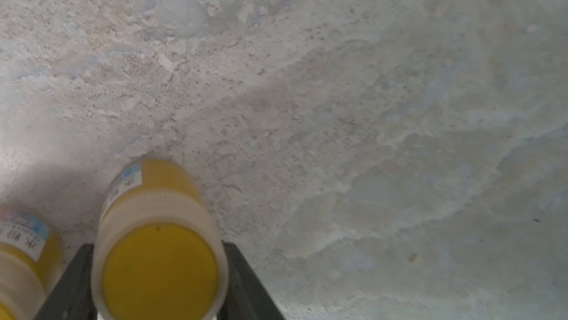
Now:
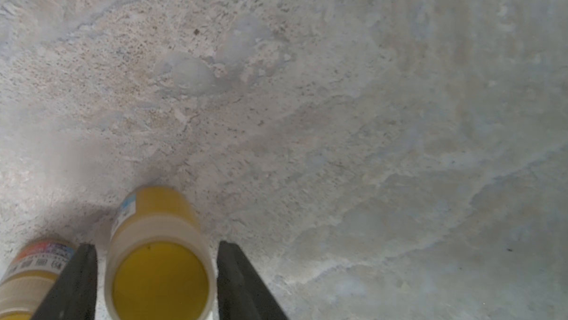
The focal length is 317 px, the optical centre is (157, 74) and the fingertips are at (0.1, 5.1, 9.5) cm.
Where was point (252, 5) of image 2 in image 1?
out of view
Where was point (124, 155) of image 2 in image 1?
[98, 108]
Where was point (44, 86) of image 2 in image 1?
out of view
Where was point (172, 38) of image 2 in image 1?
out of view
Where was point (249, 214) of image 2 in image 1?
[245, 178]
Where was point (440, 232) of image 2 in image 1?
[462, 200]
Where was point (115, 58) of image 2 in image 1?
out of view
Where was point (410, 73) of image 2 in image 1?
[438, 15]
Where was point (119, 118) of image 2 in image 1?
[92, 64]
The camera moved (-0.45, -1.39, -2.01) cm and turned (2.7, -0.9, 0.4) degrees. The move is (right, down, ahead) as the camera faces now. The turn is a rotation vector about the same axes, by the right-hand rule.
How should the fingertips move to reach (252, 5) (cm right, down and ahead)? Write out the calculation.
In image 1: out of view, so can't triangulate
Estimated depth ≈ 12.0 cm
Right of the camera ≈ 3.6 cm
Down from the camera ≈ -2.4 cm
From the fingertips = (right, down, depth) - fingertips = (3.6, -2.4, 12.0) - (0.1, 5.1, 9.5) = (3.5, -7.5, 2.5) cm
If I closed now, would that point be between the fingertips? no
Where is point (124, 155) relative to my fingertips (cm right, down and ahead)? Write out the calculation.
In image 1: (98, 108)
Lens distortion: small, but non-square pixels can throw off triangulation
Estimated depth ≈ 12.3 cm
Right of the camera ≈ -1.3 cm
Down from the camera ≈ 2.9 cm
From the fingertips = (right, down, depth) - fingertips = (-1.3, 2.9, 12.3) - (0.1, 5.1, 9.5) = (-1.4, -2.2, 2.8) cm
If I closed now, would that point be between the fingertips? no
